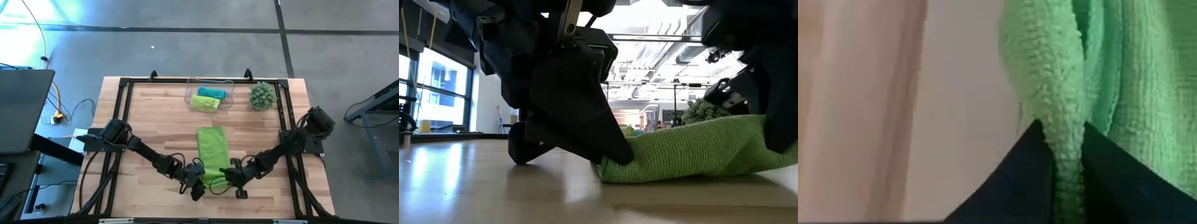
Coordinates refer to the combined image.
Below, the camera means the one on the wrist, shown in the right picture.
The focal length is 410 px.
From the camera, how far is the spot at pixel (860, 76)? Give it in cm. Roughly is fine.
16
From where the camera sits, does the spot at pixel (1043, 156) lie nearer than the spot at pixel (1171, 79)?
yes
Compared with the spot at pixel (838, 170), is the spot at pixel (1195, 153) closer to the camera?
yes
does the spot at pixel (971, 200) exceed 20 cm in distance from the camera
no
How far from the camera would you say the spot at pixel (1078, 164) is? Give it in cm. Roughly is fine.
8
